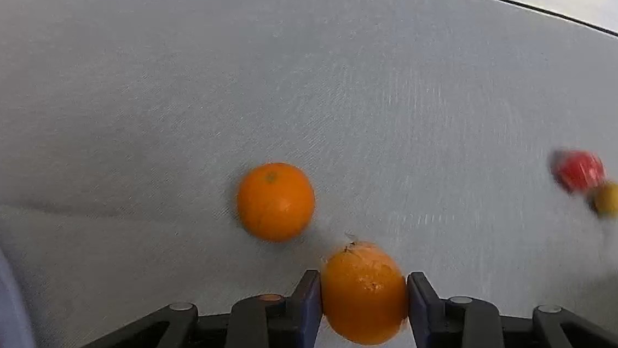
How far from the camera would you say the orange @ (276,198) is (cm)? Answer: about 18.4 centimetres
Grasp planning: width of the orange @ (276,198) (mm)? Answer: about 37 millimetres
